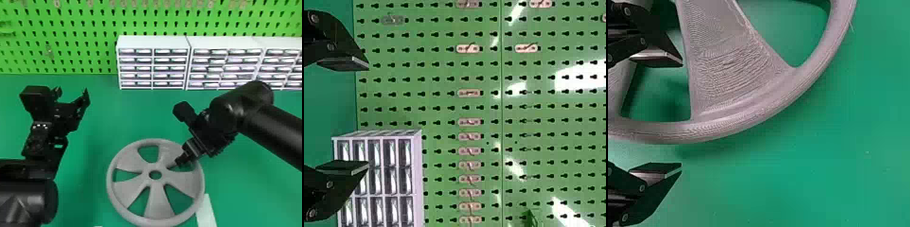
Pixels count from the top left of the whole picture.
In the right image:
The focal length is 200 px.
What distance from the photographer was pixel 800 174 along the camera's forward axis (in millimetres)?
219

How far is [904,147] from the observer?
22.6cm

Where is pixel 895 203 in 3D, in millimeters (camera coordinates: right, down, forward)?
(156, 103, 222)

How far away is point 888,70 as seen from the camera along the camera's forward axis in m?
0.230

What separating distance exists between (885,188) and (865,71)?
0.446ft

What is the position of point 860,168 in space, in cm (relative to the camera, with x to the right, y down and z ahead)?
(11.4, 6.1, 22.2)

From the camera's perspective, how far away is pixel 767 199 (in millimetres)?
213

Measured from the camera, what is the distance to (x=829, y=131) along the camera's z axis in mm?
223

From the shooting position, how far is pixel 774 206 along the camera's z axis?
0.213 meters

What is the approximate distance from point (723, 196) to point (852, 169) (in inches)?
5.64

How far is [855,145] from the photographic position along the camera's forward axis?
0.734 ft

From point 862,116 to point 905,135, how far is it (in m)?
0.058

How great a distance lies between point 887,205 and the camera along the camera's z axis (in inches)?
8.70

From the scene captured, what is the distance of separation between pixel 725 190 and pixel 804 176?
0.282 feet
